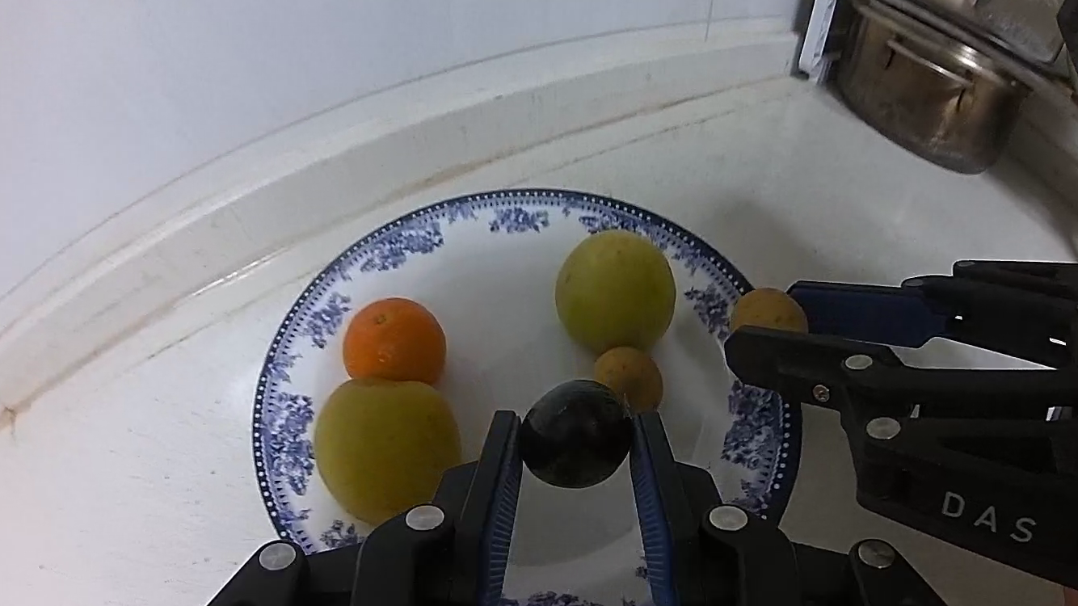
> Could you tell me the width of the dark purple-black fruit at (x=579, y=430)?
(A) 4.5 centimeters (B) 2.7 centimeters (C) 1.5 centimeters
(B) 2.7 centimeters
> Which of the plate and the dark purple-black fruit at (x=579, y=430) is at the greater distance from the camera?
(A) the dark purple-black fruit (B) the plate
(B) the plate
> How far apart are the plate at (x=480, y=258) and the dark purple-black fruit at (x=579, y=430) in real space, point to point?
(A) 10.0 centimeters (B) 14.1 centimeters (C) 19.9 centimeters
(B) 14.1 centimeters
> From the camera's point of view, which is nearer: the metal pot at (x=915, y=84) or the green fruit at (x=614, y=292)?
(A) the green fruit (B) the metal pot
(A) the green fruit
